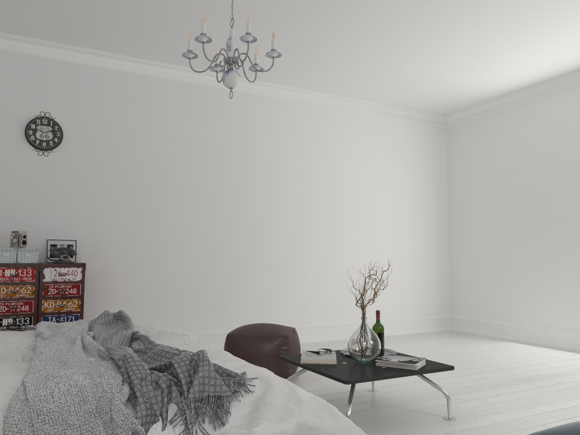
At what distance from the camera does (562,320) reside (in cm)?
558

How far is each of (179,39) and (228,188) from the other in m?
1.65

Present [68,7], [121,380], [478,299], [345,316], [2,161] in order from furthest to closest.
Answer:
[478,299] → [345,316] → [2,161] → [68,7] → [121,380]

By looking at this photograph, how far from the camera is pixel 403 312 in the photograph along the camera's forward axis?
21.8 ft

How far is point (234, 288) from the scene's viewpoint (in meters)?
5.55

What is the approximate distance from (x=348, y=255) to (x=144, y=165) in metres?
2.70

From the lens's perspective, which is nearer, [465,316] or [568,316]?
[568,316]

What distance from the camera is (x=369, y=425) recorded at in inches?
116

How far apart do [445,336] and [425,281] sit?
0.80 m

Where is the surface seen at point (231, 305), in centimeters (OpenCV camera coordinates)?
(-64, 97, 552)

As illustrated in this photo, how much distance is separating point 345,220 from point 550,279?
96.2 inches

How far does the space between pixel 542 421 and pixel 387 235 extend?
3728mm

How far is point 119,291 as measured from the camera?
4975mm

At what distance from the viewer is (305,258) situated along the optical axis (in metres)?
6.00

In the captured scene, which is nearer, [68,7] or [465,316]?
[68,7]

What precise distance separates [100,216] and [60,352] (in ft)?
9.78

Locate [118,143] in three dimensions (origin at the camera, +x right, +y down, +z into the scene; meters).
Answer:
(-1.74, -0.75, 5.07)

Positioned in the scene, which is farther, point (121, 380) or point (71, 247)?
point (71, 247)

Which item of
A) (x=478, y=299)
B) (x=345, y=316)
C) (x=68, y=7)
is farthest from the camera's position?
(x=478, y=299)

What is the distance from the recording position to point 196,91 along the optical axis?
551cm

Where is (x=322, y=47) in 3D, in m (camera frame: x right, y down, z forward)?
(0.32, -1.65, 4.89)

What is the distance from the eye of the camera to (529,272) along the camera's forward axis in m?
5.98

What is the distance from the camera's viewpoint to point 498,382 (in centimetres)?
401
